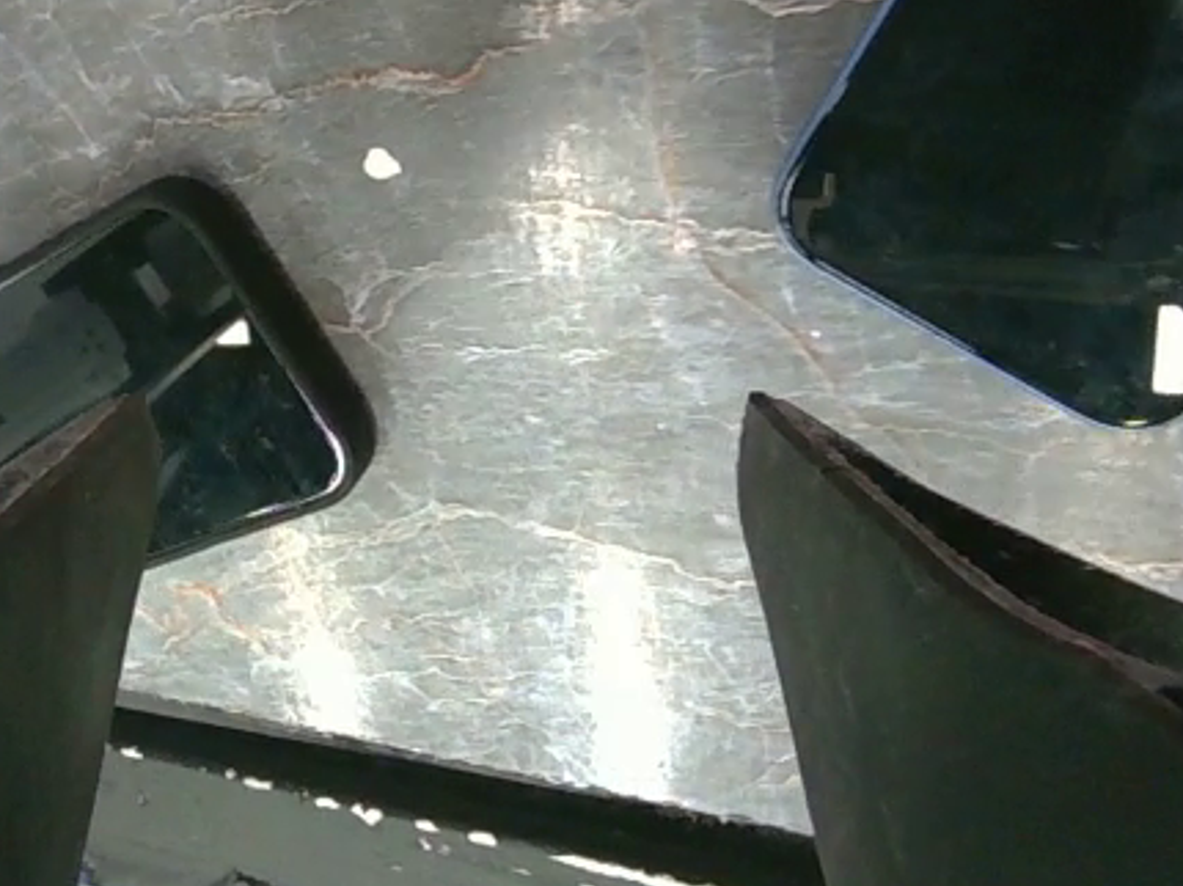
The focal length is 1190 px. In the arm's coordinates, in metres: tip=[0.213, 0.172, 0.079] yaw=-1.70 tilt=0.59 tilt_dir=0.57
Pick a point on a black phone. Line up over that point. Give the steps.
Black phone: at (152, 309)
Going straight down, the gripper lands at: (605, 227)
Error right in the image: about -0.090 m
Error up in the image: about -0.027 m
Image right, in the arm's axes = (cos(yaw), sin(yaw)) = (cos(-1.70), sin(-1.70)) = (-0.129, -0.992)
Image up, in the arm's axes = (-sin(yaw), cos(yaw)) = (0.992, -0.129)
Move = error right * image right + error up * image up = -0.090 * (-0.129, -0.992) + (-0.027) * (0.992, -0.129) = (-0.015, 0.093) m
New position = tip + move = (0.213, 0.172) + (-0.015, 0.093) = (0.198, 0.265) m
Distance to move = sqrt((-0.015)^2 + 0.093^2) = 0.094 m
Lined up before moving (within 0.02 m)? 0.094 >= 0.02, so no
